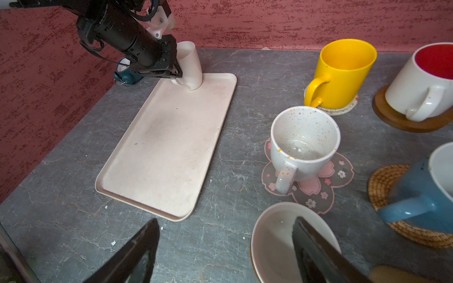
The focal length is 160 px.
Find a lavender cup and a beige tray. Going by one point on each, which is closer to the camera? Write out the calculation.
Lavender cup: at (274, 244), depth ≈ 19.0 cm
Beige tray: at (166, 146), depth ≈ 39.5 cm
Depths: 19.0 < 39.5
Answer: lavender cup
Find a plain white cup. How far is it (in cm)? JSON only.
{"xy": [190, 66], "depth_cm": 41.5}
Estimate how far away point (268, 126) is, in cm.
35.9
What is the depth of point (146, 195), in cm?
34.1
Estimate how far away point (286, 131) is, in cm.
28.4
